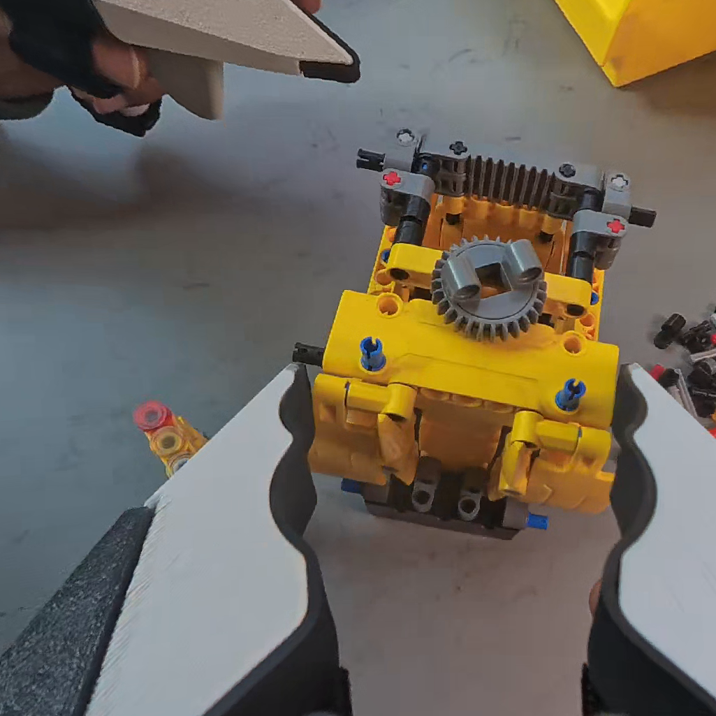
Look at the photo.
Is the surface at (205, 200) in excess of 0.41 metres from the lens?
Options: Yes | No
No
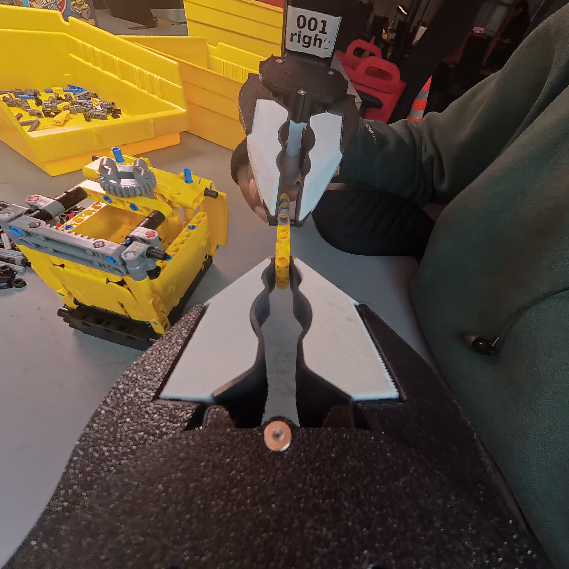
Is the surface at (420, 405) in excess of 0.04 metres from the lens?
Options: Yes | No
Yes
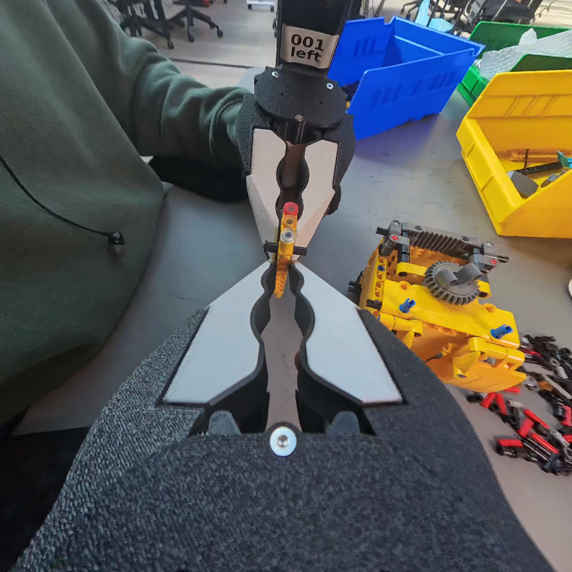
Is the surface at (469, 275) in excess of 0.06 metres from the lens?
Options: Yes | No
Yes
